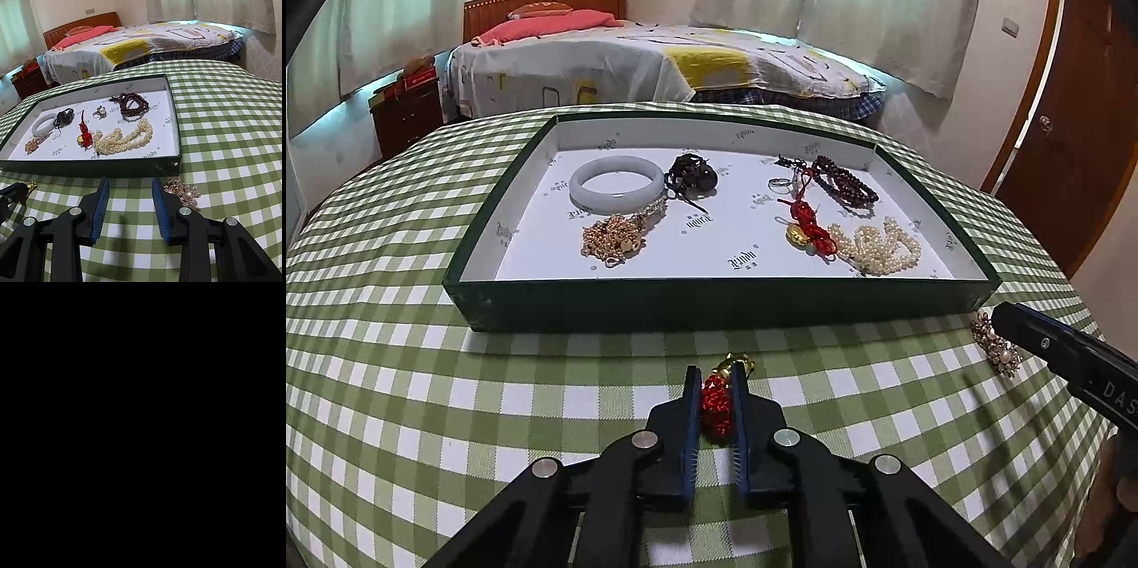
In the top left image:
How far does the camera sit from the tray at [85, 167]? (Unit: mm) about 163 millimetres
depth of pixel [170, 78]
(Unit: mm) about 341 millimetres
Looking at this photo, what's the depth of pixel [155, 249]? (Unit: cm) about 11.4 centimetres
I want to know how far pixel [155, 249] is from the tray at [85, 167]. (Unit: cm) about 11.1 centimetres
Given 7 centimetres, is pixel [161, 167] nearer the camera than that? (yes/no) no
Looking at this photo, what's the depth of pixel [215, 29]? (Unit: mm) about 984 millimetres
